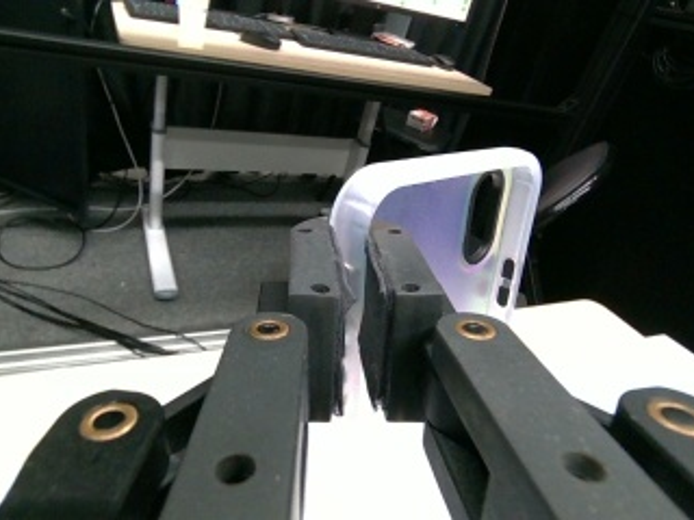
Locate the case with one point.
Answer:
(463, 232)

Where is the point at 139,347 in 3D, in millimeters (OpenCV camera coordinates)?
(-554, 235, 1222)

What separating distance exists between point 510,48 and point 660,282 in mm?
741

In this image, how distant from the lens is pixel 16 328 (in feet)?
3.852

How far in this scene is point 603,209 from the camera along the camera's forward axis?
1.399 m

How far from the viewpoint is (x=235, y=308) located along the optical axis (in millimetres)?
1447

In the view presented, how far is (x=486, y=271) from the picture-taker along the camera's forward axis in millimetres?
185

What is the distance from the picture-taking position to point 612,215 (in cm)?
137.8

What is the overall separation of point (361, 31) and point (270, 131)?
530 mm

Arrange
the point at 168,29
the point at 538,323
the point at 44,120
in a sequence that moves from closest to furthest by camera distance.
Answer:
the point at 538,323 → the point at 168,29 → the point at 44,120

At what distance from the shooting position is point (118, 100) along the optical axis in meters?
1.554

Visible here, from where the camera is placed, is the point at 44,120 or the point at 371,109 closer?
the point at 44,120

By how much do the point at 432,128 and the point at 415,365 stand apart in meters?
2.120

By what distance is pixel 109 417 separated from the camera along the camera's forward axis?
59mm

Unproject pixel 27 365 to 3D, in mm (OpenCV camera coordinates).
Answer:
(-779, 256, 1089)

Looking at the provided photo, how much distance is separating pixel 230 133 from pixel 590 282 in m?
1.246

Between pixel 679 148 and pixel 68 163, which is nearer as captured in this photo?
pixel 679 148

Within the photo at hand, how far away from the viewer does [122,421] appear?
58mm
